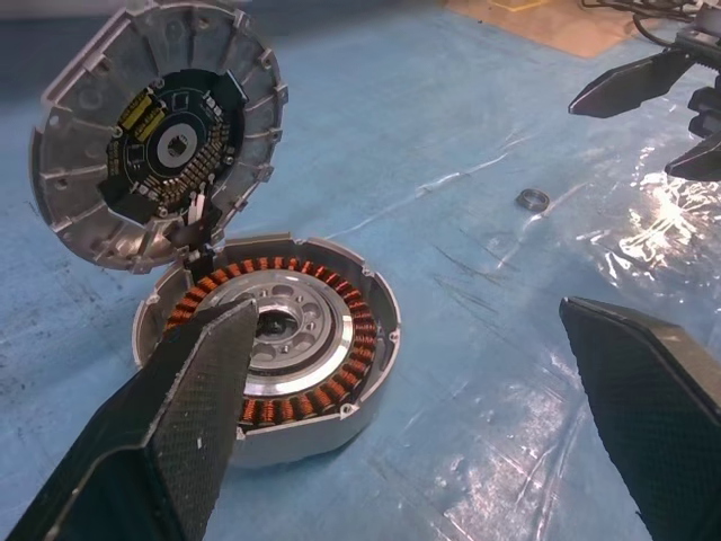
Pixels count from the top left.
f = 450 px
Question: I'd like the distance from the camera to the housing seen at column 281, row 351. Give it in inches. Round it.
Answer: 6 inches.

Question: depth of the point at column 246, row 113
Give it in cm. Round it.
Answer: 16 centimetres.

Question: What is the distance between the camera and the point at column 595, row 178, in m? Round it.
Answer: 0.33 metres.

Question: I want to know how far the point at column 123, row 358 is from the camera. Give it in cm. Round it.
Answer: 19 centimetres.

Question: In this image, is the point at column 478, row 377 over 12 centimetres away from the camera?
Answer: Yes.

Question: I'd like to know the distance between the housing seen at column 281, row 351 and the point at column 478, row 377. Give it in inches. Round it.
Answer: 4 inches.

